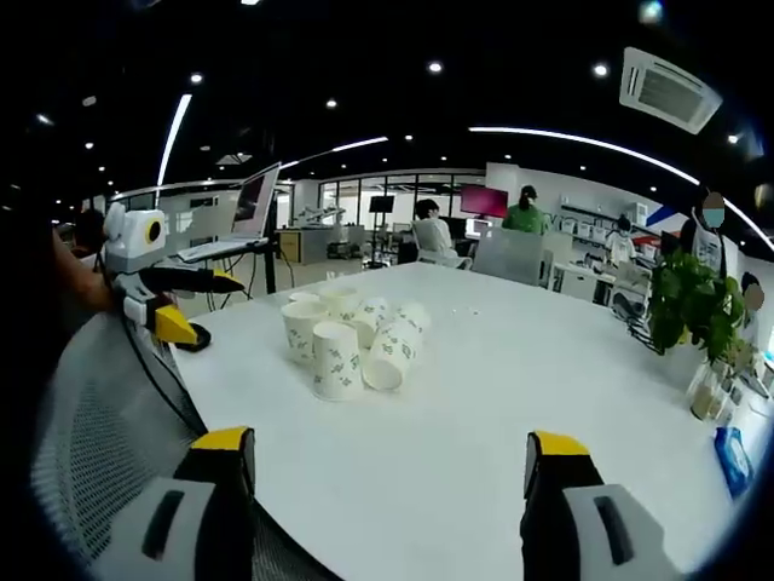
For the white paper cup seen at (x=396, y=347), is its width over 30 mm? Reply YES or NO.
YES
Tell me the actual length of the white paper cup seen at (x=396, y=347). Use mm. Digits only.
105
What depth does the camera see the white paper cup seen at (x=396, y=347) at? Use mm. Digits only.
323
